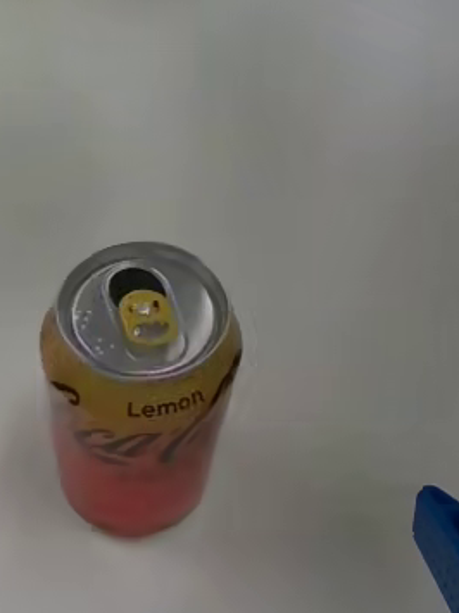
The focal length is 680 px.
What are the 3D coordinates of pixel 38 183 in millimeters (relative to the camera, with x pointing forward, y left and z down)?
(417, 120, -77)

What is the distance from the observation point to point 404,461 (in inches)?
13.17

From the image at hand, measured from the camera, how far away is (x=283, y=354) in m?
0.363

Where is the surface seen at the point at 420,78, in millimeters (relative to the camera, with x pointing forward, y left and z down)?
(547, -149, -179)

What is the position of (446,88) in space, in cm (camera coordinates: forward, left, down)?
(54.3, -16.7, -16.9)

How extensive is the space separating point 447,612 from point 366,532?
45 mm

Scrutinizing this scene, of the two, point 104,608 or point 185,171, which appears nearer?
point 104,608

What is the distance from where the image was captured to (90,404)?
20.2 cm

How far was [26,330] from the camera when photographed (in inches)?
13.70

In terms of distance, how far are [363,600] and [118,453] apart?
0.139 m

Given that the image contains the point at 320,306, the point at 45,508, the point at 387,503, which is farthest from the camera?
the point at 320,306

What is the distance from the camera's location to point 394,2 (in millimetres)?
619

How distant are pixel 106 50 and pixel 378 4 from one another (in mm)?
256

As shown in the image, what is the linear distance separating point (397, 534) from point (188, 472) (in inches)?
4.62

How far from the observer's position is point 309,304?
1.269 feet

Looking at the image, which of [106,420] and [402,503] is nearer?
[106,420]

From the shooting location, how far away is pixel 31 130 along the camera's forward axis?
0.449 meters

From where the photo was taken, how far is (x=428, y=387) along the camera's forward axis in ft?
1.195

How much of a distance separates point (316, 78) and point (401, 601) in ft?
1.256

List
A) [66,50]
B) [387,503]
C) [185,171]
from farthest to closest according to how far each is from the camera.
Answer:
[66,50]
[185,171]
[387,503]

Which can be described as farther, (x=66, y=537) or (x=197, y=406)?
(x=66, y=537)

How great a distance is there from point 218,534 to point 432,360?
0.510ft

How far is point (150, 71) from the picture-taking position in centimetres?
50.7
